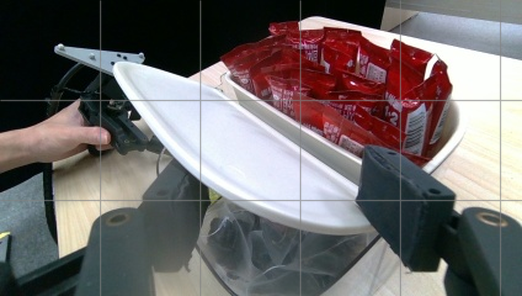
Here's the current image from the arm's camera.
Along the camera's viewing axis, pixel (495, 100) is 32 cm out.
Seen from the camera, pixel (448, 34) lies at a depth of 155 cm.
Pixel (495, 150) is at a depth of 27 cm.
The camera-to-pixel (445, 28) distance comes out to 160 cm.
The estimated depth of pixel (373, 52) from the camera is 16 cm.
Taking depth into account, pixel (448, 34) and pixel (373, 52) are 184 cm apart.
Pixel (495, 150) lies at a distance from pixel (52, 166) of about 58 cm.
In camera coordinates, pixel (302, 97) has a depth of 15 cm.
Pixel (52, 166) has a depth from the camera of 41 cm.
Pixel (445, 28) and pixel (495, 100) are 166 cm apart.
